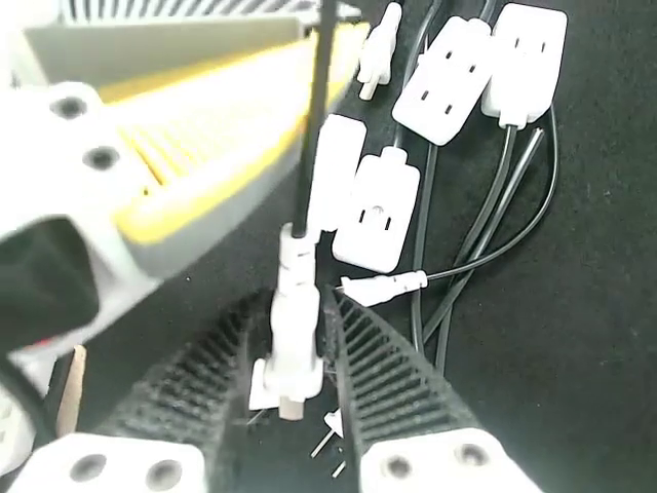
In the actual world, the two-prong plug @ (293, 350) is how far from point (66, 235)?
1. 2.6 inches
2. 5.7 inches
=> 1
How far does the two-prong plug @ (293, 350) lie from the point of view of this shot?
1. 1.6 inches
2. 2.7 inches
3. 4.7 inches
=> 3
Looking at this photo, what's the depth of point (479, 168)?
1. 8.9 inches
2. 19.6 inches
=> 1
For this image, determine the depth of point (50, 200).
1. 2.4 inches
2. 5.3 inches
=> 1
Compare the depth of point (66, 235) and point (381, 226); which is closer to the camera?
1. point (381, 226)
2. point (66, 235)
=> 2
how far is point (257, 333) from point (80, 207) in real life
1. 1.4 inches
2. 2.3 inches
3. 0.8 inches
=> 2
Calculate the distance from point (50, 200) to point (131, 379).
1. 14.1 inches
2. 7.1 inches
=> 2
